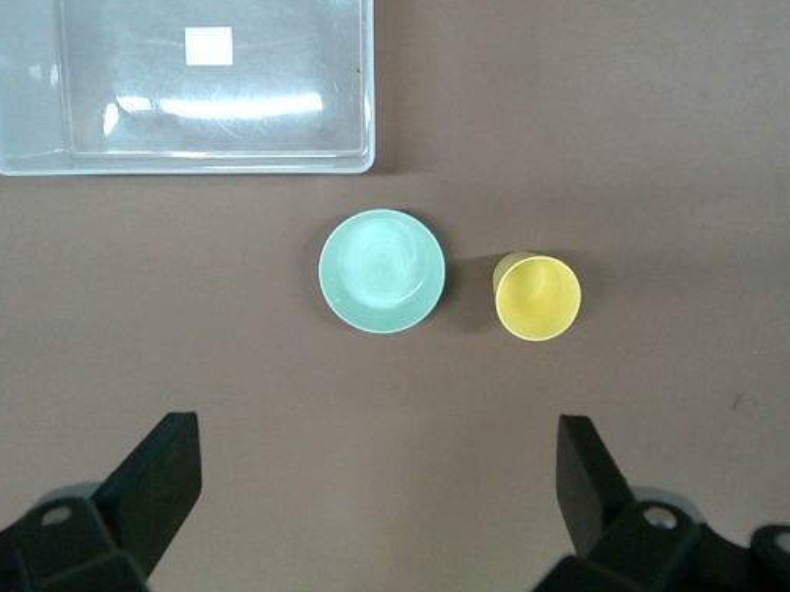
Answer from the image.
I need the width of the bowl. 12.4 cm.
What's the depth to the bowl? 61.9 cm.
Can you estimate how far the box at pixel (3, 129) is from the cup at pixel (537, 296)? 50.5 cm.
